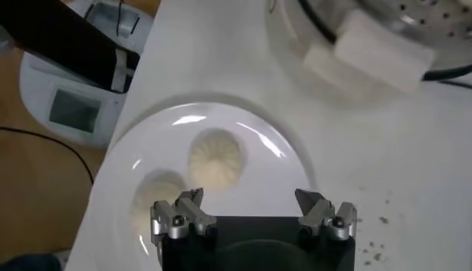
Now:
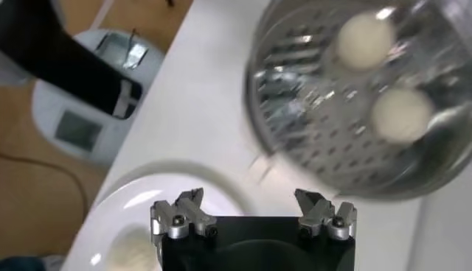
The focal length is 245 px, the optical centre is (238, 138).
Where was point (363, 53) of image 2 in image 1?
out of view
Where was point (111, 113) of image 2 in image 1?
[109, 88]
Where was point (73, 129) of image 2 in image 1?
[69, 112]
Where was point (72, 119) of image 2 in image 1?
[67, 100]
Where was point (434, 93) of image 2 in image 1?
out of view
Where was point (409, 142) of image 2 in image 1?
out of view
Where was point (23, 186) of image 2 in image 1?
[23, 182]
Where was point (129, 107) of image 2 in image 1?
[127, 79]
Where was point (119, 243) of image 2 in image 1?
[144, 192]
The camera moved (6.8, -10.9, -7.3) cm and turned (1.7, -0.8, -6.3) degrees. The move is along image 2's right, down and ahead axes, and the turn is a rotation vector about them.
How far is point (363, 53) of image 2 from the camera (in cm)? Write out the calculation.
Match in image 1: out of view, so can't triangulate
Depth by eye: about 33.2 cm
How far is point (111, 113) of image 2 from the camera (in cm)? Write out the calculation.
Match in image 1: (109, 88)
Lens distortion: small
Without the rotation = (109, 88) rotated by (-1.7, 0.8, 6.3) degrees = (120, 82)
Shift in y = 82 - 113 = -31 px
Pixels from centre = 82 - 138 = -56 px
Depth = (focal length * move down - pixels from centre * move ahead) / shift = (245 * (-10.9) - (-56) * (-7.3)) / (-31) = (-2670.5 - 408.8) / (-31) = -3079.3 / (-31) = 99.3 cm
